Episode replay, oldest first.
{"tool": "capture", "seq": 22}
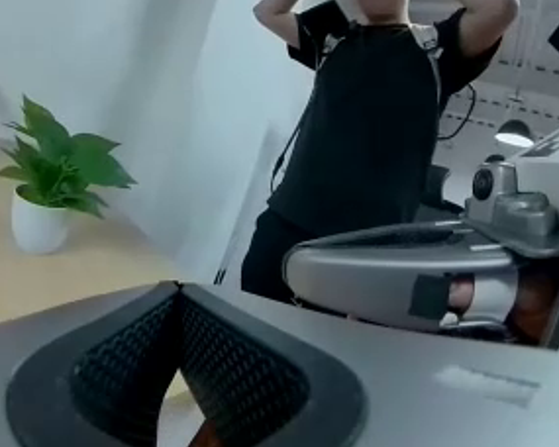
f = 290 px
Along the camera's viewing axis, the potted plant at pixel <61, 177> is 302 mm out.
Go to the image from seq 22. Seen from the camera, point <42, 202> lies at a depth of 297 mm.
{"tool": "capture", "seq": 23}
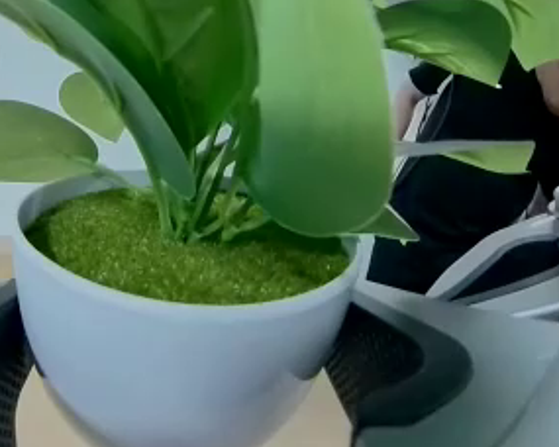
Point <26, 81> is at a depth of 535 mm.
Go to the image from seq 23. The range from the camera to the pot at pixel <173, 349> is 46 mm.
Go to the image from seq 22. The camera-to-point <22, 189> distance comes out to 294 mm.
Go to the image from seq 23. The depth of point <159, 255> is 71 mm.
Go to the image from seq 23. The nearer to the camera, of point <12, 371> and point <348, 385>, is point <12, 371>.
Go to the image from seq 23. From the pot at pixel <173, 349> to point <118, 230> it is 41 mm.
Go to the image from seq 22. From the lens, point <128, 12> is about 824 mm away.
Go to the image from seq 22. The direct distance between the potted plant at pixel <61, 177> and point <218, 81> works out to 894 mm.
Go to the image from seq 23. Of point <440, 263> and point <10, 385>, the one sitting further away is point <440, 263>.
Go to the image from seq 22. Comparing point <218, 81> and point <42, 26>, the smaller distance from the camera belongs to point <42, 26>.
